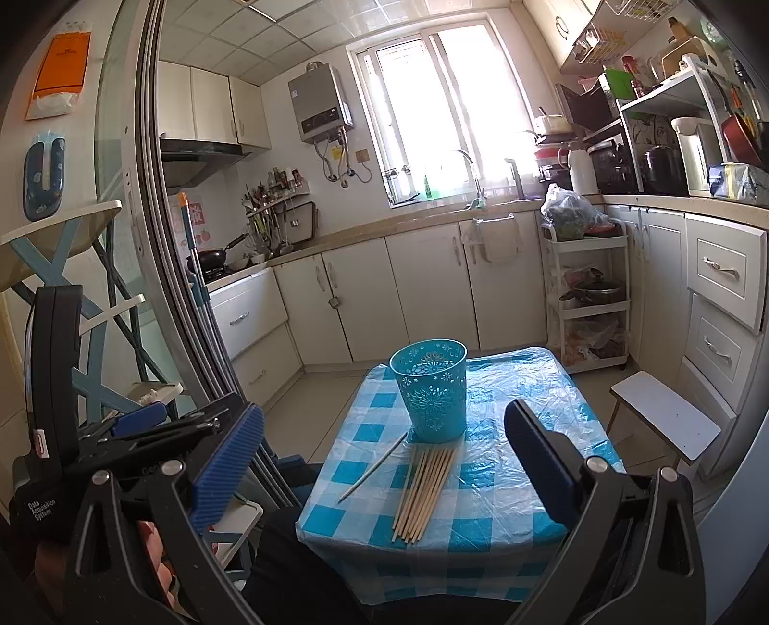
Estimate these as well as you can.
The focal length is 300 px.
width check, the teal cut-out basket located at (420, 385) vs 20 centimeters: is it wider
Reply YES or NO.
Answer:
NO
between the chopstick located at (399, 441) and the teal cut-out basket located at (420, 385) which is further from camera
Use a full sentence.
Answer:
Of the chopstick located at (399, 441) and the teal cut-out basket located at (420, 385), the one with the larger depth is the chopstick.
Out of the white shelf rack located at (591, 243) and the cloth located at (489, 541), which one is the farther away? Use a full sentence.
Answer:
In terms of distance to the camera, between the white shelf rack located at (591, 243) and the cloth located at (489, 541) the larger belongs to the white shelf rack.
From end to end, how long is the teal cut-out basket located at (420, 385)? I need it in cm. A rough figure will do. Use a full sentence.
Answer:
End to end, the teal cut-out basket located at (420, 385) spans about 19 centimeters.
